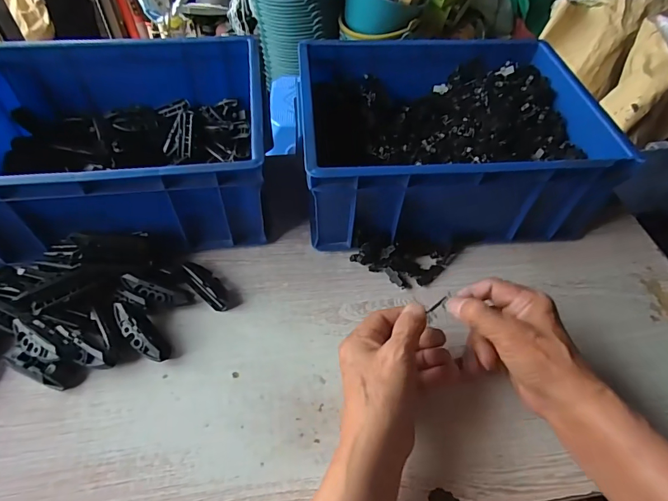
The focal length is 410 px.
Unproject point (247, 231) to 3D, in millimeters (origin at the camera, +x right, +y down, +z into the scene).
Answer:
(-99, -21, 471)

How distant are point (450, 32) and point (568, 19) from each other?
1.918 ft

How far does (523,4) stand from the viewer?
1978 millimetres

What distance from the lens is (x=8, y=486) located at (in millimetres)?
327

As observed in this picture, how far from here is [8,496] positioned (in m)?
0.32

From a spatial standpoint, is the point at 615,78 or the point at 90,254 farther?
the point at 615,78

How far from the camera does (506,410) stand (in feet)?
1.22

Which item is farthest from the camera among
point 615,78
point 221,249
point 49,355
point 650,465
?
point 615,78

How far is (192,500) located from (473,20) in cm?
208.1

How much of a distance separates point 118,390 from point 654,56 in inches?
56.77

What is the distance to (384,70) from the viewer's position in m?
0.57

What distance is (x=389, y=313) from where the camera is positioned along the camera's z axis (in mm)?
382

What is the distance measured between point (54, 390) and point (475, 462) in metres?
0.38

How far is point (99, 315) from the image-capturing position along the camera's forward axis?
0.41 m

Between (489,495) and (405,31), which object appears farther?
(405,31)

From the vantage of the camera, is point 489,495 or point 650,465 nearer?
point 650,465

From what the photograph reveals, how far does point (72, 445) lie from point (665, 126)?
1535 millimetres

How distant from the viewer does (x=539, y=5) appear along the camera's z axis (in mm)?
1981

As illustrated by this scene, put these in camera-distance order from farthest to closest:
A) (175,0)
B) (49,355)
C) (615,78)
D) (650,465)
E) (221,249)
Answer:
(175,0)
(615,78)
(221,249)
(49,355)
(650,465)

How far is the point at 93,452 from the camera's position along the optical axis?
34.5 centimetres

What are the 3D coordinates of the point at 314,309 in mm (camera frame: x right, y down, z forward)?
(-21, 63, 440)

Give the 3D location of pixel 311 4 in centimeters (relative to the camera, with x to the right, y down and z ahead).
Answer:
(-7.1, -79.1, 132.6)

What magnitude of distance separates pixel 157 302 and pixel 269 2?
1.29 m
